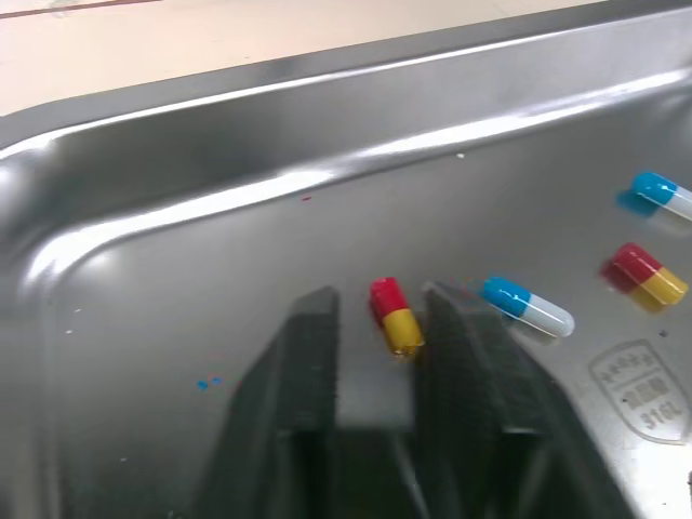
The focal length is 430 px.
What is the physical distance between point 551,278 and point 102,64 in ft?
0.521

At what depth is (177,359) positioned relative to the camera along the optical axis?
0.312 ft

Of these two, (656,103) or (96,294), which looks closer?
(96,294)

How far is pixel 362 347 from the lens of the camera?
0.326ft

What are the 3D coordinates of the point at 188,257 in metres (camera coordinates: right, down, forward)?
(-0.041, -0.002, 0.109)

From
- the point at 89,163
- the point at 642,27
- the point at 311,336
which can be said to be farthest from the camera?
the point at 642,27

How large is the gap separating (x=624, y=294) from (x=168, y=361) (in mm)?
116

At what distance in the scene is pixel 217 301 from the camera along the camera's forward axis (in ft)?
0.338

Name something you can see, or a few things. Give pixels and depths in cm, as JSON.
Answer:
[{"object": "red-yellow capsule", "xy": [397, 318], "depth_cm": 10.2}]

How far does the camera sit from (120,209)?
110mm

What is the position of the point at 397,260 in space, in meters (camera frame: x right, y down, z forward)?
(0.013, -0.001, 0.113)

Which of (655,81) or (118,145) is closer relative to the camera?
(118,145)

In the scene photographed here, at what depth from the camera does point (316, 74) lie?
119mm

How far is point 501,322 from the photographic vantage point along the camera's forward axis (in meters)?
0.082

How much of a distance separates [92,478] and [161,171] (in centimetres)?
7.3

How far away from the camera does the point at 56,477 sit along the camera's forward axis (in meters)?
0.080

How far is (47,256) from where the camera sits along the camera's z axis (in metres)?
0.100
